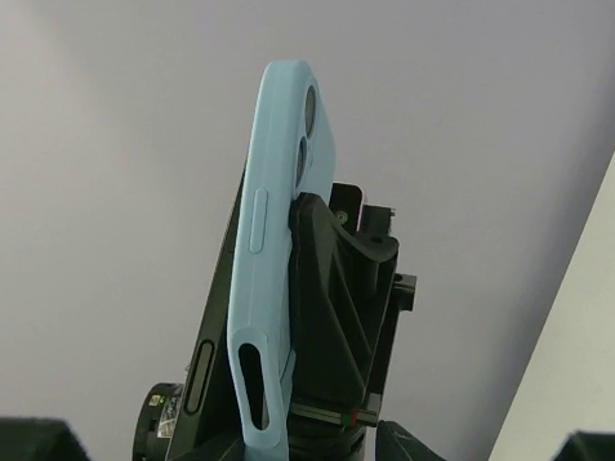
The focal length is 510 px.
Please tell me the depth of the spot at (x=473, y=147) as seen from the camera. Approx. 57.6 centimetres
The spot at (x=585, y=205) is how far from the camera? Approx. 59.5 centimetres
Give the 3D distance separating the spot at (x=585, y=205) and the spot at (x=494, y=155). Approx. 12.9 centimetres
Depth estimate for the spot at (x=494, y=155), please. Approx. 58.1 centimetres
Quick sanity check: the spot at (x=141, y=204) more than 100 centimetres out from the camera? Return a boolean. False
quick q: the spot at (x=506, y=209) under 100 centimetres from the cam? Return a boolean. True
